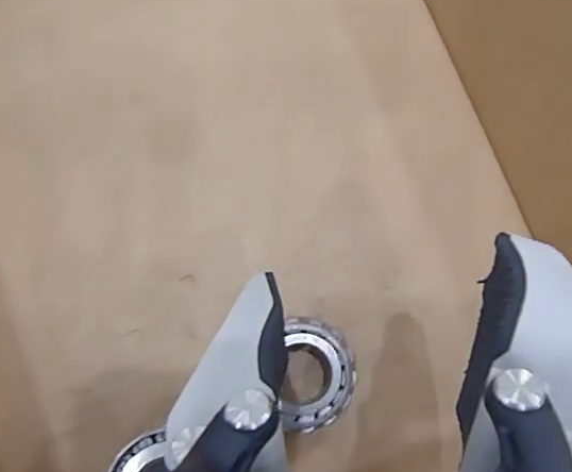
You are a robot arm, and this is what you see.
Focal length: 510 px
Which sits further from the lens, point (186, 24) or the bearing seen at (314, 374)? point (186, 24)
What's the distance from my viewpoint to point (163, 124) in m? 0.185 meters
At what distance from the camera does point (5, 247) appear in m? 0.175 meters
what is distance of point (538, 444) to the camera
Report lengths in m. 0.068 meters
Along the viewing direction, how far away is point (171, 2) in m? 0.197 meters
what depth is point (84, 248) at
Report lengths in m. 0.175 meters
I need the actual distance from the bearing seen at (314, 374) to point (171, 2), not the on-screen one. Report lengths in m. 0.142 meters
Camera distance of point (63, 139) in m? 0.184 meters
